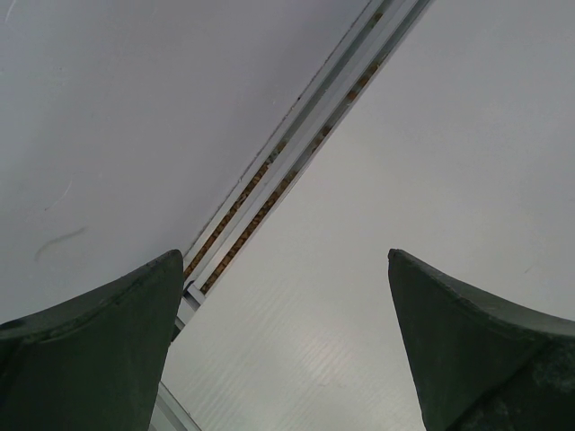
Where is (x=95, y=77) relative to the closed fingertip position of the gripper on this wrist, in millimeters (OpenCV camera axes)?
(-103, -93, 38)

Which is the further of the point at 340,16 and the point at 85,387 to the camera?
the point at 340,16

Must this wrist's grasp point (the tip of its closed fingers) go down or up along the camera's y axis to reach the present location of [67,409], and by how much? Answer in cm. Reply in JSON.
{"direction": "down", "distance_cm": 2.2}

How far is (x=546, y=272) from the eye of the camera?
0.244 metres

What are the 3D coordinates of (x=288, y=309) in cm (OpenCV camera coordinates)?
(-0.1, 8.2, 30.9)

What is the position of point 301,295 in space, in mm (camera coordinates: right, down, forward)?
(10, 70, 306)

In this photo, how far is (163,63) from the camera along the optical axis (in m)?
0.212

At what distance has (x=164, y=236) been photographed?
348 mm

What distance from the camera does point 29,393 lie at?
62 mm

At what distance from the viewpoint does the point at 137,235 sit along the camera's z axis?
312 mm

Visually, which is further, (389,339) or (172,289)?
(389,339)

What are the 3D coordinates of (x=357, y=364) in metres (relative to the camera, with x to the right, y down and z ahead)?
(0.055, 0.122, 0.287)

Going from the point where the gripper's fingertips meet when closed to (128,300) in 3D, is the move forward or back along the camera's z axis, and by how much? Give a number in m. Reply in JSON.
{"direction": "back", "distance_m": 0.051}

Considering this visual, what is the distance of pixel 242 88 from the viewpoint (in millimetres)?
284

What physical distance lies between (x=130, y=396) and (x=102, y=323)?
0.097ft

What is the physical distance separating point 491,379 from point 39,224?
25.7 centimetres

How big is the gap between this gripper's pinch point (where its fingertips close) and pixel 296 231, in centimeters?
16.1

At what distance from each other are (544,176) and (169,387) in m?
0.378

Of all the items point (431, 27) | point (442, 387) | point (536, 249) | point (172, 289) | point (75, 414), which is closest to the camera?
point (75, 414)

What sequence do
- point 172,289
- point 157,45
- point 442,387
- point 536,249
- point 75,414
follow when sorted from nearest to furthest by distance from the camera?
point 75,414 < point 442,387 < point 172,289 < point 157,45 < point 536,249

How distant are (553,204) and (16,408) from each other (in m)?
0.301

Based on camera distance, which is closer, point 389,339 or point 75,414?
point 75,414

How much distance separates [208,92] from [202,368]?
9.97 inches

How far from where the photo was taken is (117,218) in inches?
10.89

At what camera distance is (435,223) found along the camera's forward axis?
0.271 meters

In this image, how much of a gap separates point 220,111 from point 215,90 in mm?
24

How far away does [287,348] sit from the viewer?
308mm
